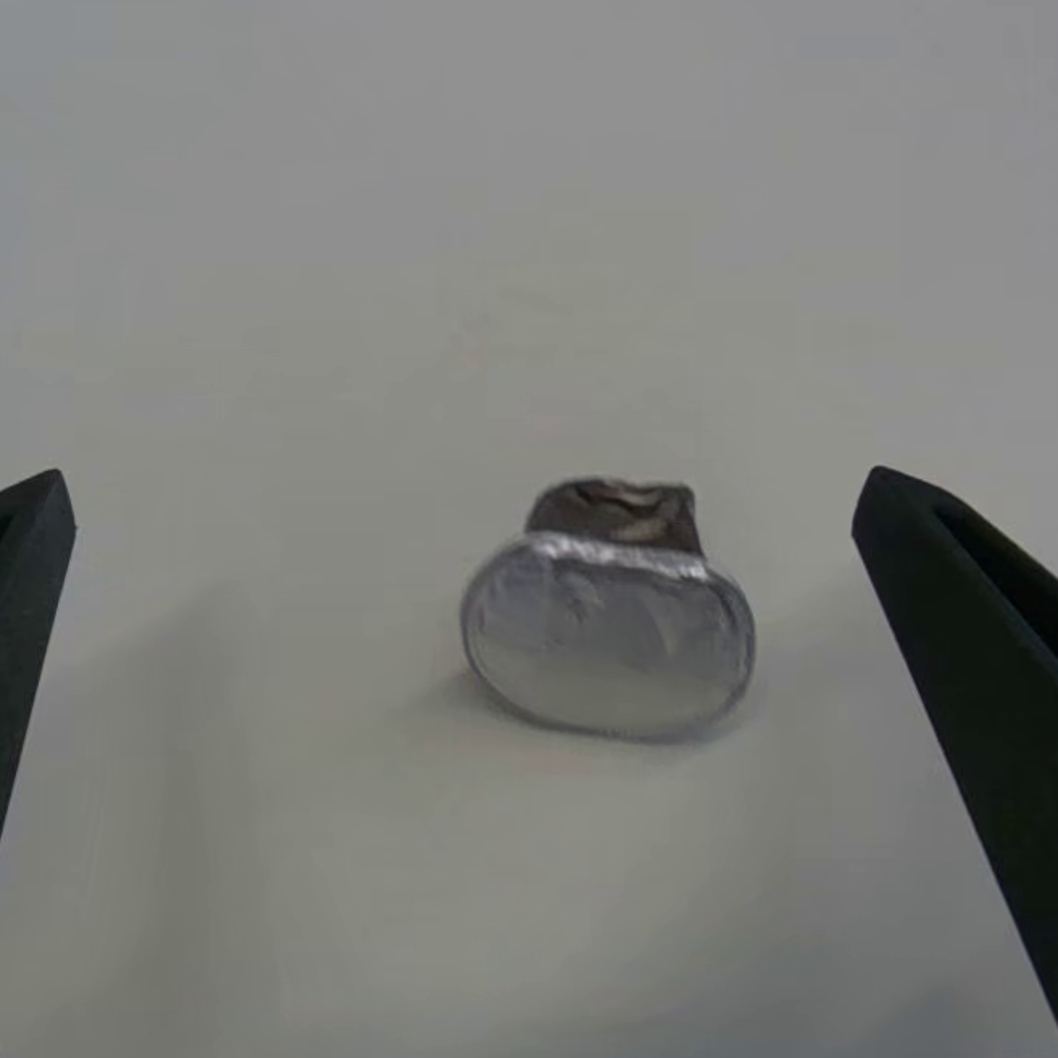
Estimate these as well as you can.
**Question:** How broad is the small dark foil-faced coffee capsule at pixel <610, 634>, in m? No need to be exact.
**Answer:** About 0.03m across.

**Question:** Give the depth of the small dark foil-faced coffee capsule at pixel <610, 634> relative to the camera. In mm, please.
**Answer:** About 127mm from the camera.

